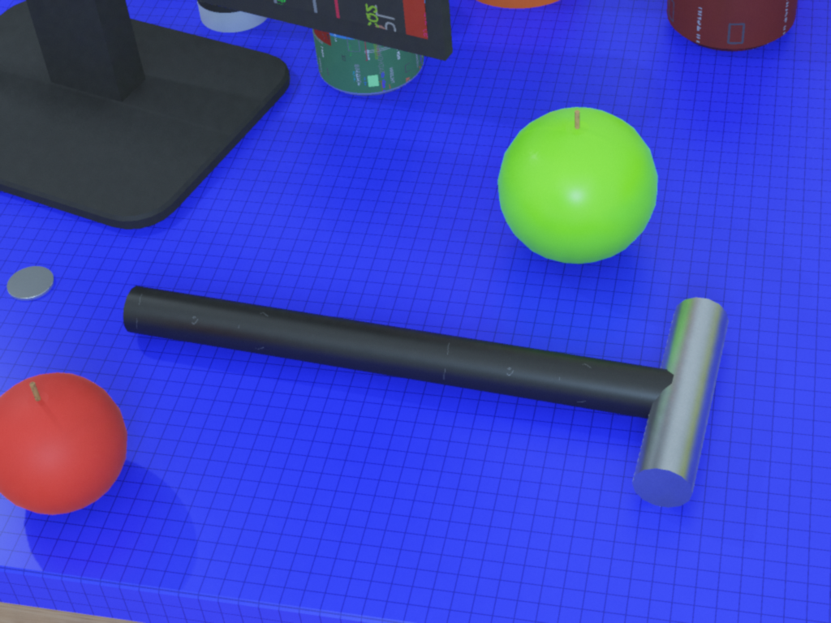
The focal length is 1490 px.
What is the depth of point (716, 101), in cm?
88.0
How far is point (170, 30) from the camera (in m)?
0.96
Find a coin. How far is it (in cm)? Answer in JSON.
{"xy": [30, 283], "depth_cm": 81.1}
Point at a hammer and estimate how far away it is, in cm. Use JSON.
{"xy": [483, 367], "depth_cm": 71.3}
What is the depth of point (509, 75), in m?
0.92
